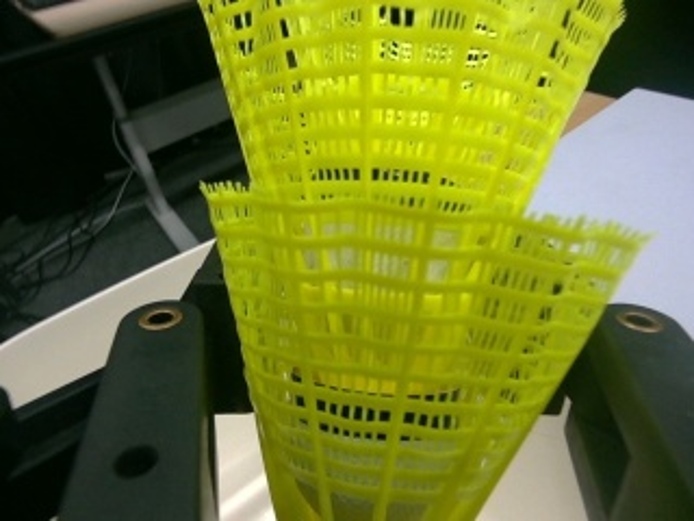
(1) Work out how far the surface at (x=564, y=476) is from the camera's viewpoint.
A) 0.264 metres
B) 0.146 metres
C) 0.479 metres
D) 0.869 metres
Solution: A
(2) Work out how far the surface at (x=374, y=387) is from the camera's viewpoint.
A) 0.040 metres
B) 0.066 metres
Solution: B
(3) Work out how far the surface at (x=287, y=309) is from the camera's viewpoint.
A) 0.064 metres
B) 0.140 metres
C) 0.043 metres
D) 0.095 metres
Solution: A
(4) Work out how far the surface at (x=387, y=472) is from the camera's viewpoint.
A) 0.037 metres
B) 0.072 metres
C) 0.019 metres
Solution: B
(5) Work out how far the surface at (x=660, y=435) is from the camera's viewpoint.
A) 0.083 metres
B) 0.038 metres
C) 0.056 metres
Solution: C
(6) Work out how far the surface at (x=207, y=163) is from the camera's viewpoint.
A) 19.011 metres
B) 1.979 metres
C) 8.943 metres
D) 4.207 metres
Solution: B
